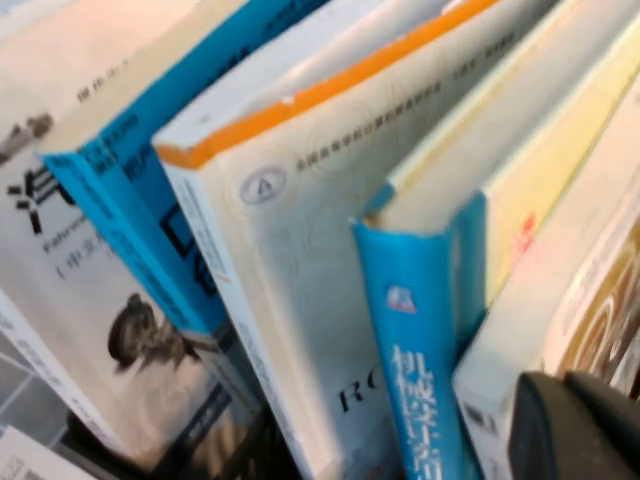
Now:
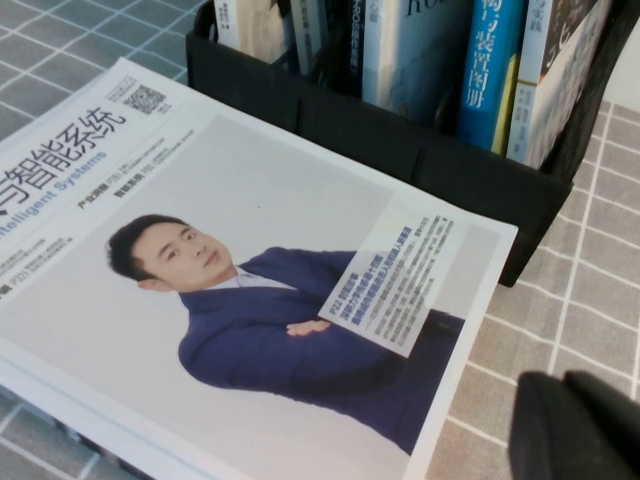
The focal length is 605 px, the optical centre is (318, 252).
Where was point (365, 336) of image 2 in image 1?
out of view
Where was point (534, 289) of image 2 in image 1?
out of view
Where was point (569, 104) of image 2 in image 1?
hidden
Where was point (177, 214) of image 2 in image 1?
out of view
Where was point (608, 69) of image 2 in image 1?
out of view
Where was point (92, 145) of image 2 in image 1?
out of view
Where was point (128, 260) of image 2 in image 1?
out of view
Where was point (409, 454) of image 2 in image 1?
out of view
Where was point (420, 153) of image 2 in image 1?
out of view
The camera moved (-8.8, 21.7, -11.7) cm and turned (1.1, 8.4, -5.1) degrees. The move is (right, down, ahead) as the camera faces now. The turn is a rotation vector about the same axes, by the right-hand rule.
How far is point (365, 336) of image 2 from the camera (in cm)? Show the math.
Same point in image 1: out of view, so can't triangulate
Depth ≈ 30.7 cm
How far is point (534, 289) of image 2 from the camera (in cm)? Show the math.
Same point in image 1: out of view, so can't triangulate
Depth ≈ 39.8 cm
